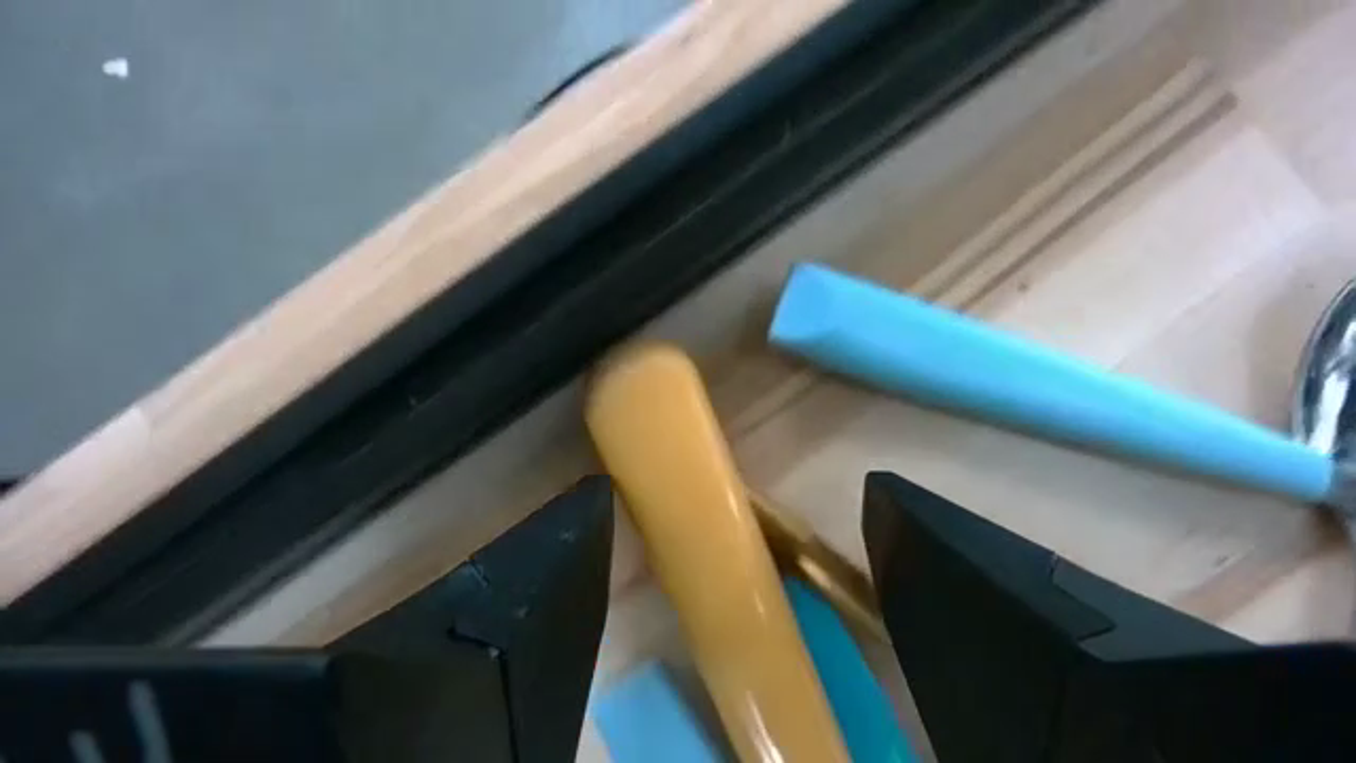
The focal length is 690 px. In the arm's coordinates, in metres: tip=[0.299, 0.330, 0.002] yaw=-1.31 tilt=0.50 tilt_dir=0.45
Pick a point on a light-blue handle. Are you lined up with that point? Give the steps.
Light-blue handle: at (1037, 386)
Where the gripper would land: (745, 506)
Offset right in the picture ≈ 0.045 m
Offset up in the picture ≈ 0.018 m
Picture right, in the arm's axes = (cos(yaw), sin(yaw)) = (cos(-1.31), sin(-1.31)) = (0.258, -0.966)
Picture up, in the arm's axes = (-sin(yaw), cos(yaw)) = (0.966, 0.258)
Move = offset right * picture right + offset up * picture up = 0.045 * (0.258, -0.966) + 0.018 * (0.966, 0.258) = (0.029, -0.039) m
Target = tip + move = (0.299, 0.330) + (0.029, -0.039) = (0.328, 0.291) m
Length of the move = sqrt(0.029^2 + (-0.039)^2) = 0.049 m
Lined up (within 0.02 m)? 0.049 >= 0.02, so no
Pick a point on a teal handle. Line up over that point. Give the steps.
Teal handle: at (848, 668)
Where the gripper would land: (745, 506)
Offset right in the picture ≈ 0.015 m
Offset up in the picture ≈ -0.025 m
Picture right, in the arm's axes = (cos(yaw), sin(yaw)) = (cos(-1.31), sin(-1.31)) = (0.258, -0.966)
Picture up, in the arm's axes = (-sin(yaw), cos(yaw)) = (0.966, 0.258)
Move = offset right * picture right + offset up * picture up = 0.015 * (0.258, -0.966) + (-0.025) * (0.966, 0.258) = (-0.020, -0.021) m
Target = tip + move = (0.299, 0.330) + (-0.020, -0.021) = (0.279, 0.309) m
Length of the move = sqrt((-0.020)^2 + (-0.021)^2) = 0.029 m
Lined up before the move (within 0.02 m)? 0.029 >= 0.02, so no
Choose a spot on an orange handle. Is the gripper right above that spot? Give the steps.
Orange handle: at (687, 530)
Where the gripper would land: (745, 506)
Offset right in the picture ≈ -0.009 m
Offset up in the picture ≈ -0.004 m
Picture right, in the arm's axes = (cos(yaw), sin(yaw)) = (cos(-1.31), sin(-1.31)) = (0.258, -0.966)
Picture up, in the arm's axes = (-sin(yaw), cos(yaw)) = (0.966, 0.258)
Move = offset right * picture right + offset up * picture up = -0.009 * (0.258, -0.966) + (-0.004) * (0.966, 0.258) = (-0.006, 0.008) m
Target = tip + move = (0.299, 0.330) + (-0.006, 0.008) = (0.293, 0.338) m
Length of the move = sqrt((-0.006)^2 + 0.008^2) = 0.010 m
Lined up (within 0.02 m)? 0.010 < 0.02, so yes
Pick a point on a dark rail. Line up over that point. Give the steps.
Dark rail: at (530, 382)
Where the gripper would land: (745, 506)
Offset right in the picture ≈ -0.035 m
Offset up in the picture ≈ 0.020 m
Picture right, in the arm's axes = (cos(yaw), sin(yaw)) = (cos(-1.31), sin(-1.31)) = (0.258, -0.966)
Picture up, in the arm's axes = (-sin(yaw), cos(yaw)) = (0.966, 0.258)
Move = offset right * picture right + offset up * picture up = -0.035 * (0.258, -0.966) + 0.020 * (0.966, 0.258) = (0.010, 0.039) m
Target = tip + move = (0.299, 0.330) + (0.010, 0.039) = (0.309, 0.369) m
Length of the move = sqrt(0.010^2 + 0.039^2) = 0.040 m
Lined up before the move (within 0.02 m)? 0.040 >= 0.02, so no
